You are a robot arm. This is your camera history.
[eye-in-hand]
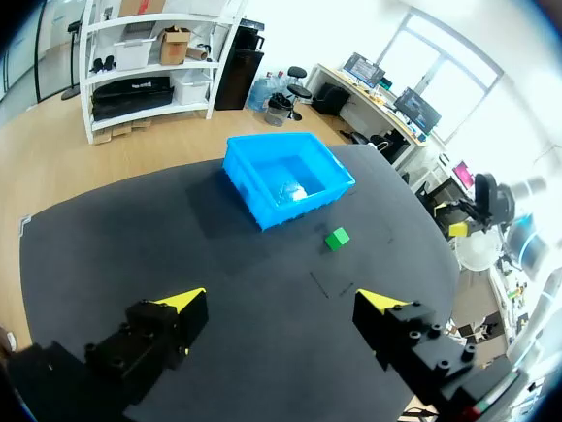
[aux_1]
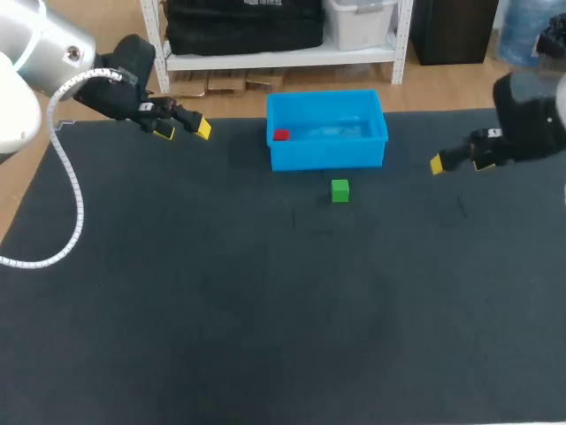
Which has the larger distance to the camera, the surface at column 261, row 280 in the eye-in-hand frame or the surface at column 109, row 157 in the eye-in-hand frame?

the surface at column 109, row 157 in the eye-in-hand frame

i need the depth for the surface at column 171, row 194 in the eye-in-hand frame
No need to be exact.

approximately 31 centimetres

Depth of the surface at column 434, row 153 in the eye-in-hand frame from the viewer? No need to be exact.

approximately 234 centimetres

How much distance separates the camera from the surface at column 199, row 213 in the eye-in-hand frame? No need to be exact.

approximately 31 centimetres

